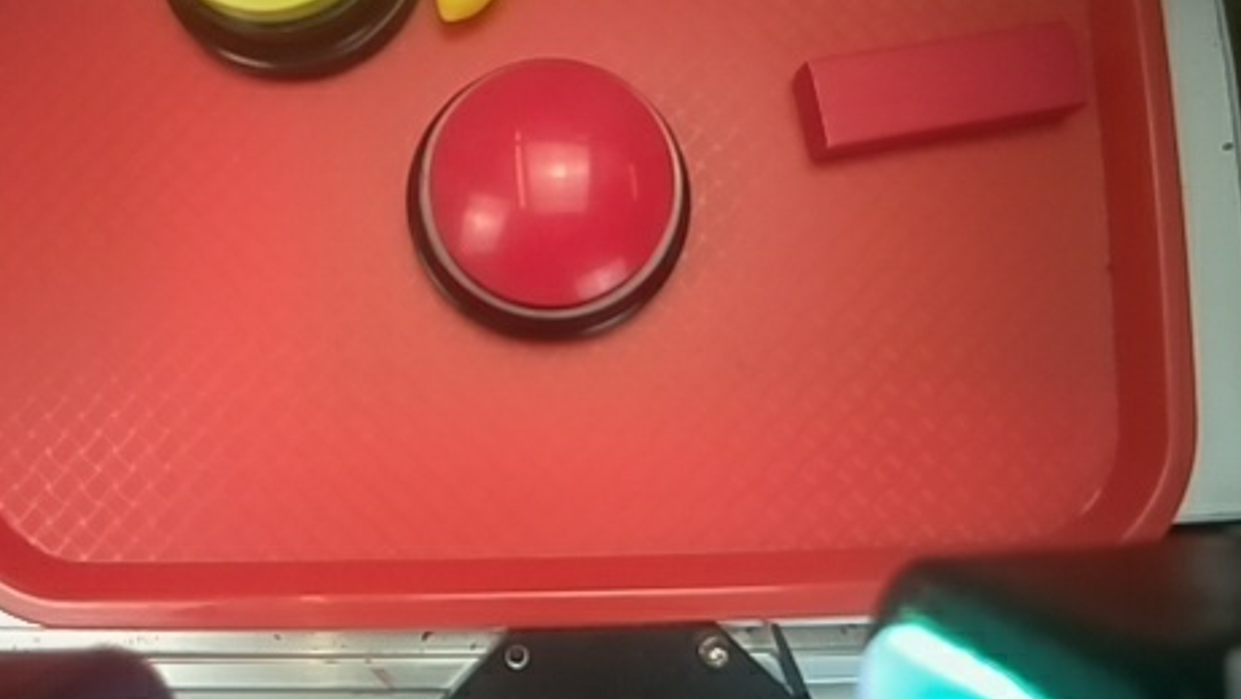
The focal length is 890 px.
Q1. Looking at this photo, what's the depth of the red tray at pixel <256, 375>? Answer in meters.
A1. Looks like 0.296 m.

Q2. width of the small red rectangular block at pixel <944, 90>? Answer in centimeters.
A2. The small red rectangular block at pixel <944, 90>: about 3.2 cm.

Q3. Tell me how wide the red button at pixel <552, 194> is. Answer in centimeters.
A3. 8.5 cm or so.

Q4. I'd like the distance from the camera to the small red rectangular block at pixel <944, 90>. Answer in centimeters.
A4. 29.1 cm from the camera.

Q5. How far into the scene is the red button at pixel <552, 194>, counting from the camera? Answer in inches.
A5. 10.5 in, roughly.

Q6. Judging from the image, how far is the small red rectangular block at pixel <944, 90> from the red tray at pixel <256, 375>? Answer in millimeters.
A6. The distance is about 249 mm.

